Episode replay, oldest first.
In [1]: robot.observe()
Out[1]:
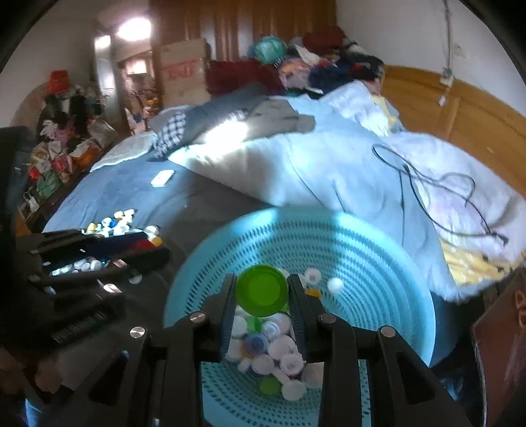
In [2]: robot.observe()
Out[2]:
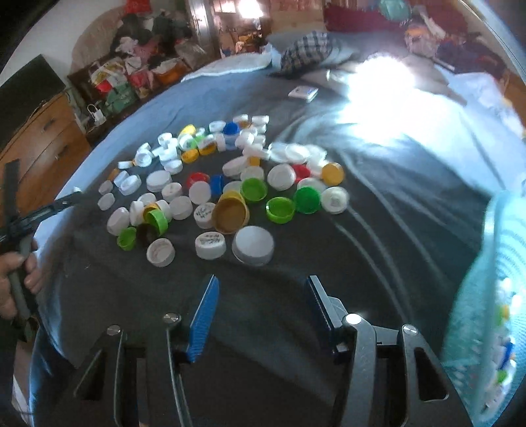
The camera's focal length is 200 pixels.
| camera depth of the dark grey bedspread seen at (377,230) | 19.8 centimetres. |
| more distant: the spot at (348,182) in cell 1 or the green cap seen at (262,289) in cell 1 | The spot at (348,182) in cell 1. |
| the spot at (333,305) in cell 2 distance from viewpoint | 8.4 centimetres. |
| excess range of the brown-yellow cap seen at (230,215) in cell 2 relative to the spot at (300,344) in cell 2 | 6.3 centimetres. |
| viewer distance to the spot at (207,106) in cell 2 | 44.0 centimetres. |
